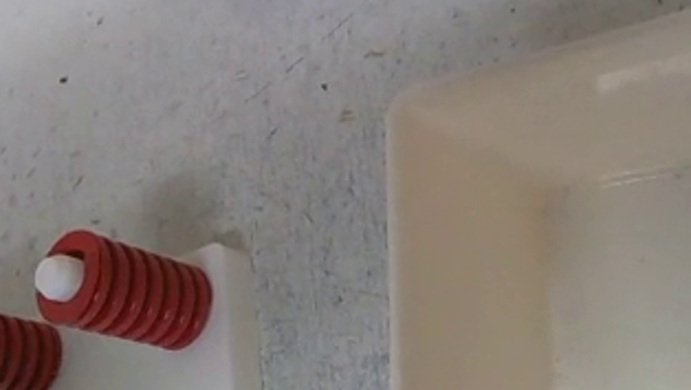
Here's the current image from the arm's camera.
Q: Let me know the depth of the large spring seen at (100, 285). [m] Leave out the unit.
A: 0.259
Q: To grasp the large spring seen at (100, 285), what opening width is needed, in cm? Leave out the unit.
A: 2.9
